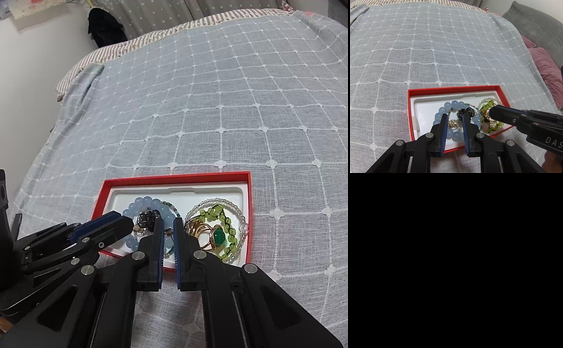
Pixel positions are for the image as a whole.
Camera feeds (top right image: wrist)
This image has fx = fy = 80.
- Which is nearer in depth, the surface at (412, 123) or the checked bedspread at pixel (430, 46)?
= surface at (412, 123)
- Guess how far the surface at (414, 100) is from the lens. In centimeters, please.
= 13.6
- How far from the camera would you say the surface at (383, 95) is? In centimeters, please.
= 15.9
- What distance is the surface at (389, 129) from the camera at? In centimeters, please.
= 12.8
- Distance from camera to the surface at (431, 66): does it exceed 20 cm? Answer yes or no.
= Yes
